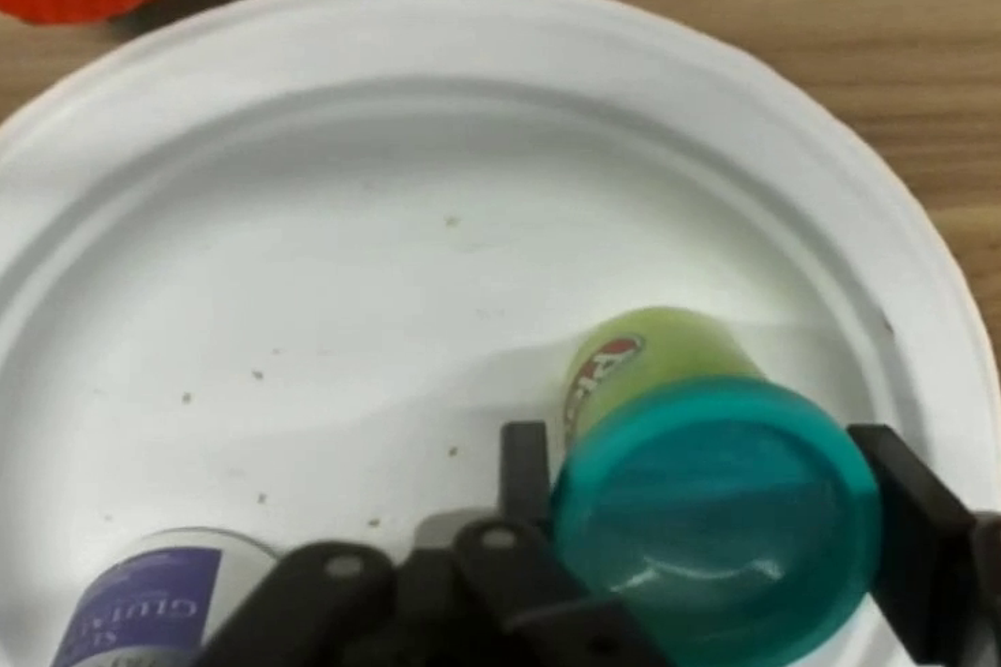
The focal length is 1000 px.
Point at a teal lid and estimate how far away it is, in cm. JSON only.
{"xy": [715, 506], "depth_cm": 15.6}
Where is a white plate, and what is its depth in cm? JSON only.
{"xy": [261, 270], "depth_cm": 18.4}
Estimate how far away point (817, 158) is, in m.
0.168
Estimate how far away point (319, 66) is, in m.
0.157
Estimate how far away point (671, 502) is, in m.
0.156
